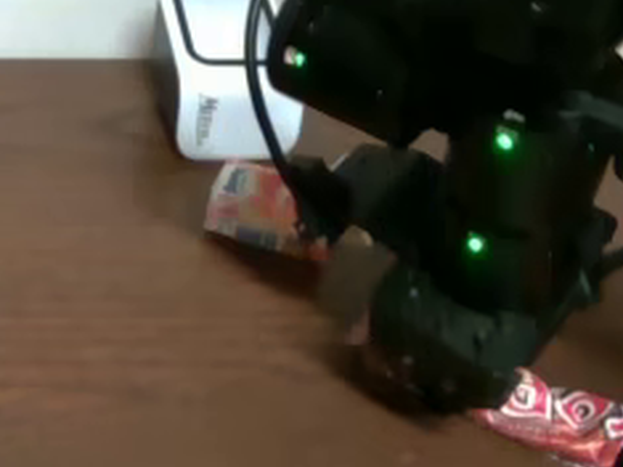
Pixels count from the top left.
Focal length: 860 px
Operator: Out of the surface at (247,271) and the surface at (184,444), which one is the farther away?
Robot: surface at (247,271)
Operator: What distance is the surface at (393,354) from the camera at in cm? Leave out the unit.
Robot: 40.2
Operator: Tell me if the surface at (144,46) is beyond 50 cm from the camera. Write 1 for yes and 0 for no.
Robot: 1
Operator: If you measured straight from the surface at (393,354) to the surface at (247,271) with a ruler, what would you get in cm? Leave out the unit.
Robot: 12.7
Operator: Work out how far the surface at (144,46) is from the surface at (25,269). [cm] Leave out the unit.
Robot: 27.7
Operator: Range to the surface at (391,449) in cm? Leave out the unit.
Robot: 42.3
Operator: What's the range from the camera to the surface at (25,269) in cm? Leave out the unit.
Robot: 45.6
